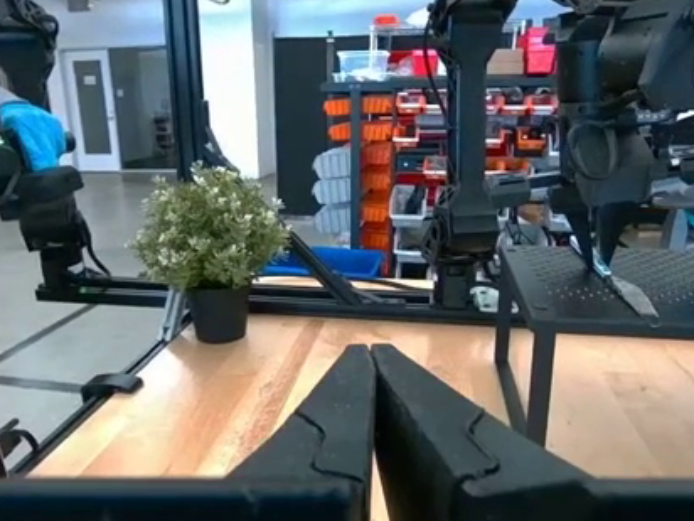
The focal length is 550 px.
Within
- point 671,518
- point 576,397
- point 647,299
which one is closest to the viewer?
point 671,518

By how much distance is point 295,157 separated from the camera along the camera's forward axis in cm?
436.9

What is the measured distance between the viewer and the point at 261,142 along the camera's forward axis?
5.021 meters

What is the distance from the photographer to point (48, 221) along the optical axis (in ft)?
2.569

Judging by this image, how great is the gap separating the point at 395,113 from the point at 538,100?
68.9cm

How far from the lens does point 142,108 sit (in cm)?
479.7

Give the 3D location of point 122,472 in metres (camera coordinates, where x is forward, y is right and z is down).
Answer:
(0.435, -0.187, 0.176)

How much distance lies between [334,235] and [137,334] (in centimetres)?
114.9

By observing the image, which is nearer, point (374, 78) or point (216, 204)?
point (216, 204)

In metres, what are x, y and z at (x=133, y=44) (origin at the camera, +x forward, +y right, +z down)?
(4.696, -1.879, -1.896)

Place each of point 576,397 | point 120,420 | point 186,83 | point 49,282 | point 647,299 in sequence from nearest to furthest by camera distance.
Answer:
point 647,299, point 120,420, point 576,397, point 186,83, point 49,282

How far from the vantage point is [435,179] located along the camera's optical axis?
2580 millimetres

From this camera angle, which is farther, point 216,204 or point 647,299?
point 216,204

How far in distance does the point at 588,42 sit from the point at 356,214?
91.53 inches

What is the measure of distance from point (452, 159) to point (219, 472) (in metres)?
0.473

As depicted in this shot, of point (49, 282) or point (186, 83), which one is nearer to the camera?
point (186, 83)

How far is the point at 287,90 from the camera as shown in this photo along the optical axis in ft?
14.150

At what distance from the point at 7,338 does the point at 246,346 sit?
254.4cm

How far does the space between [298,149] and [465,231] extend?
377.7cm

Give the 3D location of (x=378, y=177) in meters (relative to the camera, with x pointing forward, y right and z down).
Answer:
(2.734, 0.149, -0.409)

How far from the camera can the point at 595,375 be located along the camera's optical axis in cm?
60.2

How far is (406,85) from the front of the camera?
8.445ft

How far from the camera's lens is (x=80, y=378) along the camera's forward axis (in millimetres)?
2245
